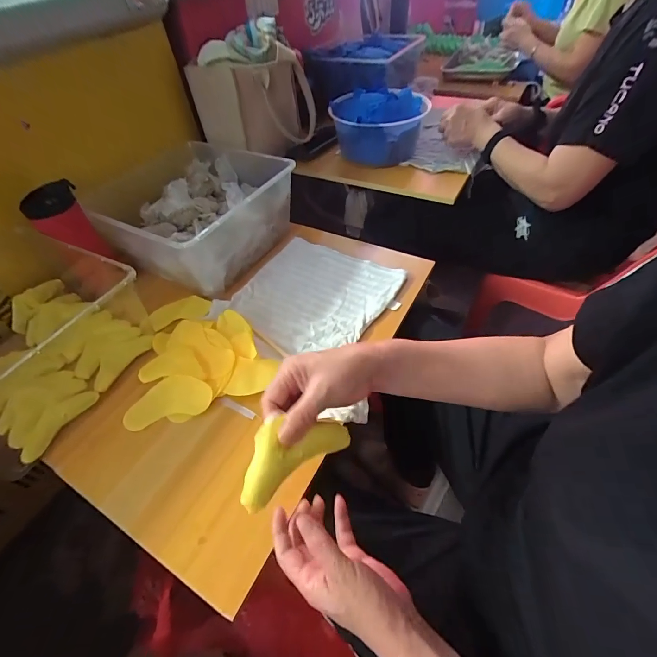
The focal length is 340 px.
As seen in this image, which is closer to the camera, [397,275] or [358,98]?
[397,275]

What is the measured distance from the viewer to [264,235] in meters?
0.668

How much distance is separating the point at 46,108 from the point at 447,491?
1.047 metres

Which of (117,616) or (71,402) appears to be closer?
(71,402)

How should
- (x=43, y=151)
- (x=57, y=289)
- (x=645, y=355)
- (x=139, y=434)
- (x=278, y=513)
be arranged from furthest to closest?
1. (x=43, y=151)
2. (x=57, y=289)
3. (x=139, y=434)
4. (x=278, y=513)
5. (x=645, y=355)

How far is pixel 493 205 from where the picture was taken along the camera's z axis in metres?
0.804

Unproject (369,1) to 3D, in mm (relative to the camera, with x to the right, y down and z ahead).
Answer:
(144, -1137, 1194)

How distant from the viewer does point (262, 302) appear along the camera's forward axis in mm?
606

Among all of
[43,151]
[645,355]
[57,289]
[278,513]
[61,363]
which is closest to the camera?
[645,355]

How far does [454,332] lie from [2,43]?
1.323 metres

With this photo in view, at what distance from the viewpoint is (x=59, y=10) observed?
57.4 cm

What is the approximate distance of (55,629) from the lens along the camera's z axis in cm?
66.6

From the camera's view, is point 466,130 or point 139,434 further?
point 466,130

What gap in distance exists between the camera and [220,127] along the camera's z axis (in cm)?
79.0

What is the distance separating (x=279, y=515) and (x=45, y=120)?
2.978 feet

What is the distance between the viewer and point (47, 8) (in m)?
0.568

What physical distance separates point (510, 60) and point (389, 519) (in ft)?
5.469

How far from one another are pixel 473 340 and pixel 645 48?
0.510m

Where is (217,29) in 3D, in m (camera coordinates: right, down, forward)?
(-0.257, -0.695, 0.800)

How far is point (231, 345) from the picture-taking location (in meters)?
0.522

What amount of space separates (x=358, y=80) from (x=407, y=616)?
120.0cm

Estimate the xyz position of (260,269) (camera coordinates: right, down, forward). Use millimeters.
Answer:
(-130, -112, 659)

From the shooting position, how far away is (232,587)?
0.353 metres
